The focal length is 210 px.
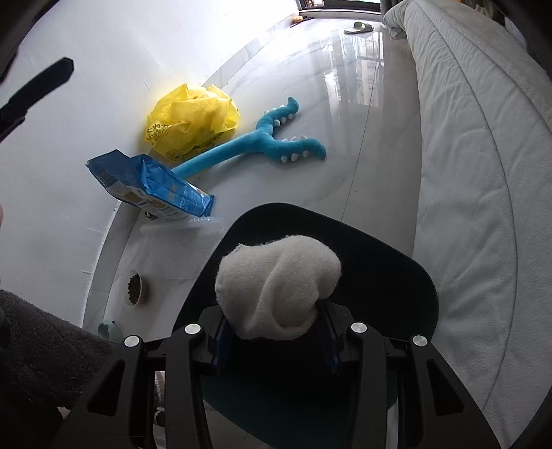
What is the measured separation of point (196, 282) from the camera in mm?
206

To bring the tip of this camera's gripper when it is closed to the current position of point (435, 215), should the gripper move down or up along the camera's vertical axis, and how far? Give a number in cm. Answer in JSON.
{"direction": "up", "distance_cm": 5.6}

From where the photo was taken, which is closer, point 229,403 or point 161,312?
point 229,403

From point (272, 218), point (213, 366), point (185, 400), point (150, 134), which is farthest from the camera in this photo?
point (150, 134)

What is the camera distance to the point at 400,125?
51.6cm

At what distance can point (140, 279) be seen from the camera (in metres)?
0.58

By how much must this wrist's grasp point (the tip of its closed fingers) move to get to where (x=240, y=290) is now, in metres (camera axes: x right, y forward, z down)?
(-0.014, -0.052, -0.015)

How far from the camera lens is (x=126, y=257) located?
2.135 feet

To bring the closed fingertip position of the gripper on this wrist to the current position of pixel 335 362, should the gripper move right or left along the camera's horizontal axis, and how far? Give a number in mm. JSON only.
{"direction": "right", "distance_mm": 20}

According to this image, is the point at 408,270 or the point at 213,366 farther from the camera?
the point at 408,270

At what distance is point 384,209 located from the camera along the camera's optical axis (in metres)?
0.45

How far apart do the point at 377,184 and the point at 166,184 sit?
0.50 m

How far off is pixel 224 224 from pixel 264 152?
0.23 meters

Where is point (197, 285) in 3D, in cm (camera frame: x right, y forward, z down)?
(-8.1, 20.5, 5.4)

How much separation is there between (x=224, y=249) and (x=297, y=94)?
727mm

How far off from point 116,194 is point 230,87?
0.74 m

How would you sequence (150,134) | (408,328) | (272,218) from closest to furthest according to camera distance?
(408,328)
(272,218)
(150,134)

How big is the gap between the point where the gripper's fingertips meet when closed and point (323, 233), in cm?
8.0

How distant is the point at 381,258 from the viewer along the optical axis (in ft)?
0.54

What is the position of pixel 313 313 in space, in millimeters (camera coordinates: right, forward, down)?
(16, 84, 34)

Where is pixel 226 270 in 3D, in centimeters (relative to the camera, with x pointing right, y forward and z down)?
(-2.0, 8.3, 1.5)

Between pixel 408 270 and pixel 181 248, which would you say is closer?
pixel 408 270

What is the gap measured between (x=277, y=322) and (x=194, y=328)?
0.109 feet

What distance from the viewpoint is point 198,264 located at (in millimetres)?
540

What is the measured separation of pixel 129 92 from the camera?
49.0 centimetres

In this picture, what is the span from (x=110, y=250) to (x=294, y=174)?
0.71 metres

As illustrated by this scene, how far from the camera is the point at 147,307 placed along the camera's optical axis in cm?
54.8
